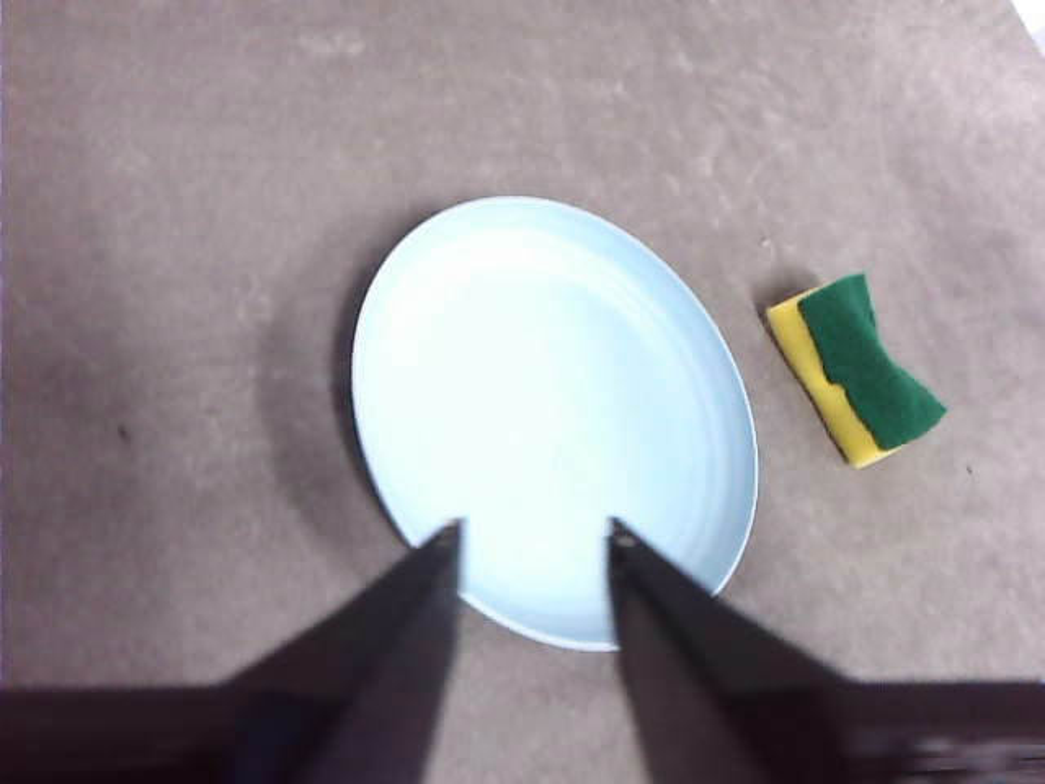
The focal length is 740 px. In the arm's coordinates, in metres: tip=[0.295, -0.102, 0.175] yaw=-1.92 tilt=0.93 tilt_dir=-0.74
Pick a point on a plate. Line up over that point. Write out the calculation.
Plate: at (554, 410)
Going straight down, the gripper lands at: (321, 680)
Gap right in the image ≈ 0.088 m
Gap up in the image ≈ 0.117 m
Image right, in the arm's axes = (cos(yaw), sin(yaw)) = (cos(-1.92), sin(-1.92)) = (-0.342, -0.940)
Image up, in the arm's axes = (-sin(yaw), cos(yaw)) = (0.940, -0.342)
Move = gap right · image right + gap up · image up = 0.088 · (-0.342, -0.940) + 0.117 · (0.940, -0.342) = (0.080, -0.123) m
Target = tip + move = (0.295, -0.102) + (0.080, -0.123) = (0.375, -0.225) m
Distance to move = √(0.080² + (-0.123)²) = 0.147 m
Lined up to begin with (within 0.02 m)? 0.147 ≥ 0.02, so no
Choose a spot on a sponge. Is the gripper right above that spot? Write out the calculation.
Sponge: at (858, 368)
Going straight down, the gripper lands at: (321, 680)
Gap right in the image ≈ 0.253 m
Gap up in the image ≈ 0.161 m
Image right, in the arm's axes = (cos(yaw), sin(yaw)) = (cos(-1.92), sin(-1.92)) = (-0.342, -0.940)
Image up, in the arm's axes = (-sin(yaw), cos(yaw)) = (0.940, -0.342)
Move = gap right · image right + gap up · image up = 0.253 · (-0.342, -0.940) + 0.161 · (0.940, -0.342) = (0.065, -0.293) m
Target = tip + move = (0.295, -0.102) + (0.065, -0.293) = (0.360, -0.395) m
Distance to move = √(0.065² + (-0.293)²) = 0.300 m
Lined up (within 0.02 m)? 0.300 ≥ 0.02, so no
